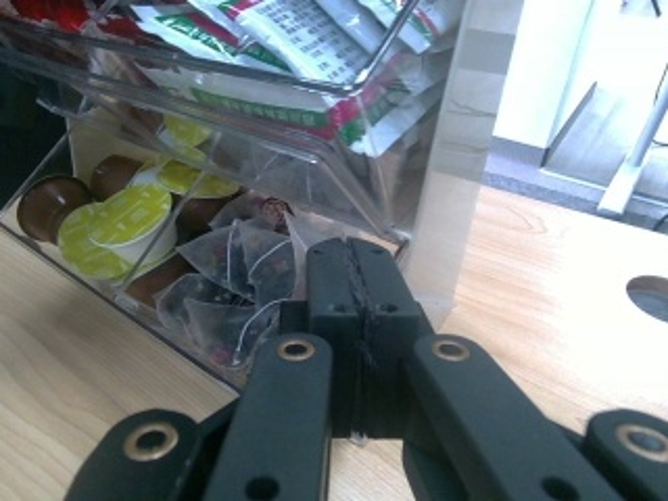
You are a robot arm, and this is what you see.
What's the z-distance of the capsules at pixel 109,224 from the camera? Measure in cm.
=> 26.0 centimetres or so.
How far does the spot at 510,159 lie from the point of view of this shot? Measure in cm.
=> Estimated at 173.3 centimetres.
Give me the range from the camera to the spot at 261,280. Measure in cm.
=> About 25.0 centimetres.
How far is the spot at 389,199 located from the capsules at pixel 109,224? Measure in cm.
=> Looks like 17.5 centimetres.
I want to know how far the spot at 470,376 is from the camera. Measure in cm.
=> The depth is 6.8 centimetres.
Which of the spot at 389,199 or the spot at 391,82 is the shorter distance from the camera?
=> That's the spot at 391,82.
